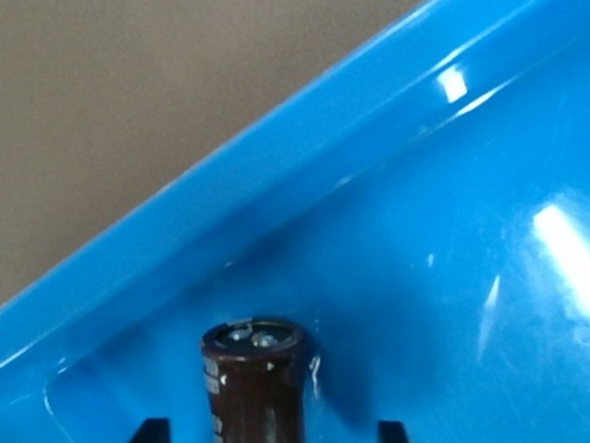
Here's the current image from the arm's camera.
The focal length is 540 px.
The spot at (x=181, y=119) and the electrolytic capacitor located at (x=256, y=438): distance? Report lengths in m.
0.092
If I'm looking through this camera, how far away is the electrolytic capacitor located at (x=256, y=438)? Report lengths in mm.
141
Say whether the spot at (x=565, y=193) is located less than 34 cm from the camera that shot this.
Yes.
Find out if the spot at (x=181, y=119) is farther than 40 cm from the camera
No.
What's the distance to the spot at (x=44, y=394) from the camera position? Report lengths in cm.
17.4
